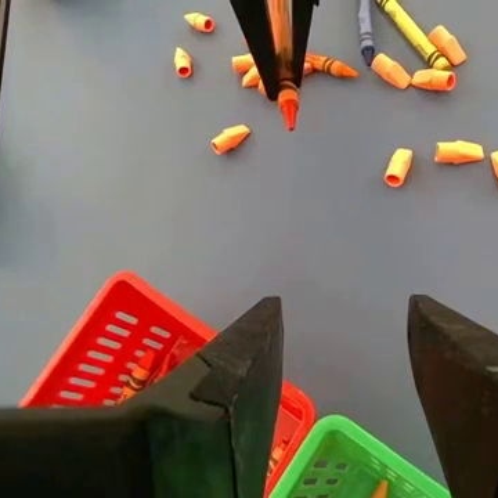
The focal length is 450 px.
- Are my finger tips less than 0.1 meters off from the red tray near [133, 323]?
- No
- displacement to the yellow crayon near [412, 33], fingertip origin, gripper axes
[metres] Round it.
- 0.06 meters to the right, then 0.08 meters up, then 0.20 meters forward
- Report fingertip-to-green tray near [339, 468] range. [metres] Round it.
- 0.09 meters
